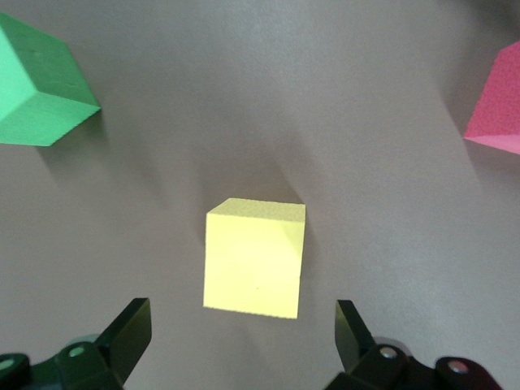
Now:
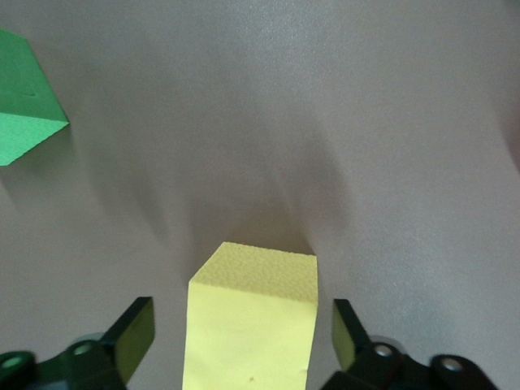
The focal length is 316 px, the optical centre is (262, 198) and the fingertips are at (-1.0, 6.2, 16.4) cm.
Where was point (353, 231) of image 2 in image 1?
[332, 181]
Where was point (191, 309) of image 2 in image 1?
[209, 235]
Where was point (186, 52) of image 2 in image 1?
[194, 46]
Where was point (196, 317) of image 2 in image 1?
[212, 242]
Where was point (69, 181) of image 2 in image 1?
[101, 156]
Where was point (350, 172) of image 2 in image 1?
[328, 135]
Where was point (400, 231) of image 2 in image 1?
[370, 180]
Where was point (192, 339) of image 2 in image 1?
[210, 260]
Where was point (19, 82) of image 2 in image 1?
[64, 74]
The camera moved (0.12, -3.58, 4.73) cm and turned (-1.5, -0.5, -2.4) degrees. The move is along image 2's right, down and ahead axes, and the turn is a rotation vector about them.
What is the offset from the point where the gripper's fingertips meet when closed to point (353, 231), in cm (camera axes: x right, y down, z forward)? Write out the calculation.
Same point in image 1: (332, 181)
Lens distortion: small
Corrected for the turn = (332, 181) rotated by (1.5, 0.5, 2.4) degrees = (336, 176)
Parallax in y = 176 - 231 = -55 px
Pixels from centre = 176 - 198 = -22 px
Depth = (focal length * move down - pixels from centre * move ahead) / parallax = (316 * (-3.58) - (-22) * 4.73) / (-55) = (-1131.28 - (-104.06)) / (-55) = -1027.22 / (-55) = 18.7 cm
Right of the camera = (x - centre x) * depth / focal length = (353 - 262) * 18.7 / 316 = 5.4 cm
Down from the camera = (y - centre y) * depth / focal length = (231 - 198) * 18.7 / 316 = 2.0 cm
Offset = (right, down, depth) - fingertips = (5.4, 2.0, 18.7) - (-1.0, 6.2, 16.4) = (6.4, -4.2, 2.3) cm
Between the fingers? no
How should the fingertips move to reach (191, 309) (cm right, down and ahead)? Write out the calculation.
Same point in image 1: (209, 235)
Lens distortion: small
Corrected for the turn = (209, 235) rotated by (1.5, 0.5, 2.4) degrees = (211, 224)
Parallax in y = 224 - 309 = -85 px
Pixels from centre = 224 - 198 = 26 px
Depth = (focal length * move down - pixels from centre * move ahead) / parallax = (316 * (-3.58) - 26 * 4.73) / (-85) = (-1131.28 - 122.98) / (-85) = -1254.26 / (-85) = 14.8 cm
Right of the camera = (x - centre x) * depth / focal length = (191 - 262) * 14.8 / 316 = -3.3 cm
Down from the camera = (y - centre y) * depth / focal length = (309 - 198) * 14.8 / 316 = 5.2 cm
Offset = (right, down, depth) - fingertips = (-3.3, 5.2, 14.8) - (-1.0, 6.2, 16.4) = (-2.3, -1.0, -1.6) cm
Between the fingers? maybe
